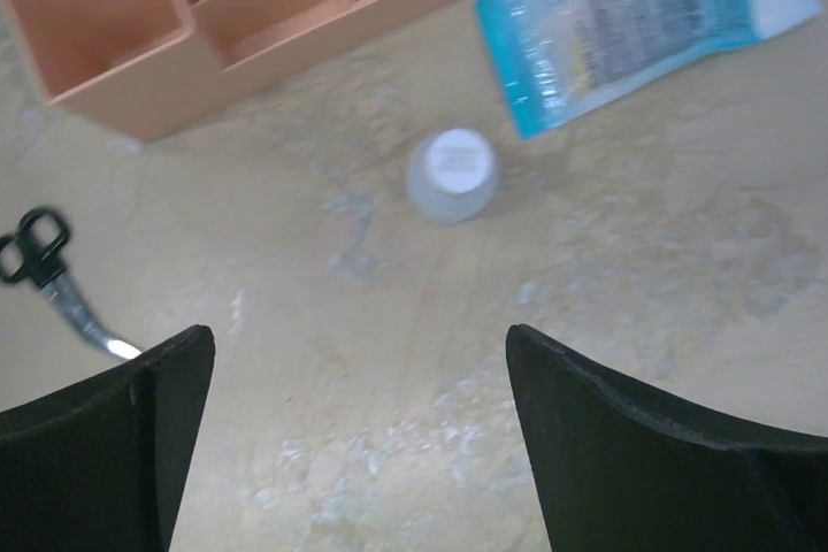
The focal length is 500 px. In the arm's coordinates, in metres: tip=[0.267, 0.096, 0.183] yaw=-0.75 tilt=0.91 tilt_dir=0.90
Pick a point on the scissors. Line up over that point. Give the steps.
Scissors: pixel (41, 269)
Going straight down, the gripper lands at: (390, 309)
Error right in the picture ≈ -0.238 m
Error up in the picture ≈ 0.026 m
Picture right, in the arm's axes = (cos(yaw), sin(yaw)) = (cos(-0.75), sin(-0.75)) = (0.732, -0.682)
Picture up, in the arm's axes = (-sin(yaw), cos(yaw)) = (0.682, 0.732)
Move = error right × picture right + error up × picture up = -0.238 × (0.732, -0.682) + 0.026 × (0.682, 0.732) = (-0.156, 0.181) m
Target = tip + move = (0.267, 0.096) + (-0.156, 0.181) = (0.111, 0.277) m
Distance to move = √((-0.156)² + 0.181²) = 0.239 m
Lined up already (within 0.02 m)? 0.239 ≥ 0.02, so no
